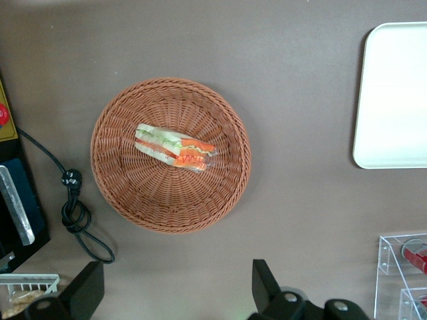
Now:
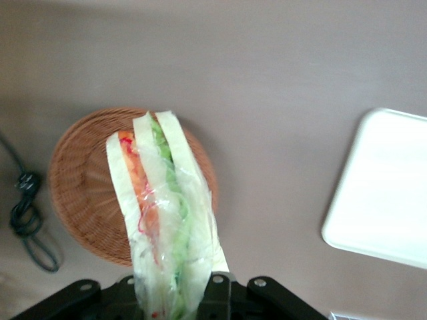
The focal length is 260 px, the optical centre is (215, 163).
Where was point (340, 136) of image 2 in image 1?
[349, 61]
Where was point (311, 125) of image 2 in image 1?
[319, 58]
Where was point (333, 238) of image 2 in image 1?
[365, 159]
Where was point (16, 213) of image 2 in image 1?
[66, 211]
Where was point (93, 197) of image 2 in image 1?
[133, 178]
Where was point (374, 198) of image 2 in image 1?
[395, 112]
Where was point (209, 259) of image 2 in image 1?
moved
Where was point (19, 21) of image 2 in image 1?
[34, 29]
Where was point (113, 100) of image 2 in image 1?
[133, 81]
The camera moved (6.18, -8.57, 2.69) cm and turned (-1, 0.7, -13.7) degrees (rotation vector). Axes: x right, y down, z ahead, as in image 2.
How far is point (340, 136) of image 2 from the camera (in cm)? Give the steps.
Match in image 1: (349, 61)
Lens distortion: small
Without the rotation = (349, 61) rotated by (1, -0.7, 13.7) degrees = (367, 91)
Parallax in y = 91 − 136 = -45 px
Pixels from centre = 91 − 163 = -72 px
Depth = (focal length × move down − pixels from centre × move ahead) / parallax = (260 × (-8.57) − (-72) × 2.69) / (-45) = (-2228.2 − (-193.68)) / (-45) = -2034.52 / (-45) = 45.2 cm
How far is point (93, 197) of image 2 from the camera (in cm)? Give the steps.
Match in image 1: (133, 178)
Lens distortion: small
Without the rotation = (133, 178) rotated by (1, -0.7, 13.7) degrees = (129, 153)
Parallax in y = 153 − 197 = -44 px
Pixels from centre = 153 − 163 = -10 px
Depth = (focal length × move down − pixels from centre × move ahead) / parallax = (260 × (-8.57) − (-10) × 2.69) / (-44) = (-2228.2 − (-26.9)) / (-44) = -2201.3 / (-44) = 50.0 cm
